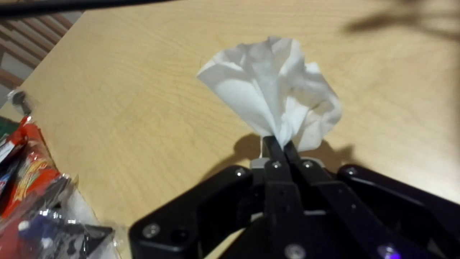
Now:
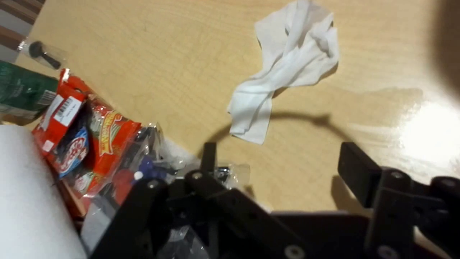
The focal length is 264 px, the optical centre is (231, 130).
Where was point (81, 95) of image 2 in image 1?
[18, 140]
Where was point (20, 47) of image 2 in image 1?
[9, 95]
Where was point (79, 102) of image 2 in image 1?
[13, 146]
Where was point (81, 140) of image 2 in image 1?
[2, 184]
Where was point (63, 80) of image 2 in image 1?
[23, 126]
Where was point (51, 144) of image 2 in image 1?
out of view
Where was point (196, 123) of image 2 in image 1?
[106, 179]
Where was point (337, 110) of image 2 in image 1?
hidden
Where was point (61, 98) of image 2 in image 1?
[4, 142]
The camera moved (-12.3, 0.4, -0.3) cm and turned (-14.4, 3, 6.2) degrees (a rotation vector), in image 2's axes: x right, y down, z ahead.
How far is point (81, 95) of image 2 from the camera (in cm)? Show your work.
In image 1: (18, 140)
Lens distortion: small
With the camera's turn undone = (18, 140) rotated by (14.4, -3, -6.2) degrees = (-10, 97)
Disparity in x = -10 - 81 = -91 px
Pixels from centre = -10 - 231 = -241 px
Depth = (focal length × move right - pixels from centre × move ahead) / disparity = (264 × (-12.3) - (-241) × (-0.3)) / (-91) = (-3247.2 - 72.3) / (-91) = -3319.5 / (-91) = 36.5 cm
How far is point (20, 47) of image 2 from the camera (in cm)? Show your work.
In image 1: (9, 95)
Lens distortion: small
With the camera's turn undone = (9, 95) rotated by (14.4, -3, -6.2) degrees = (-36, 49)
Disparity in x = -36 - 20 = -56 px
Pixels from centre = -36 - 231 = -267 px
Depth = (focal length × move right - pixels from centre × move ahead) / disparity = (264 × (-12.3) - (-267) × (-0.3)) / (-56) = (-3247.2 - 80.1) / (-56) = -3327.3 / (-56) = 59.4 cm
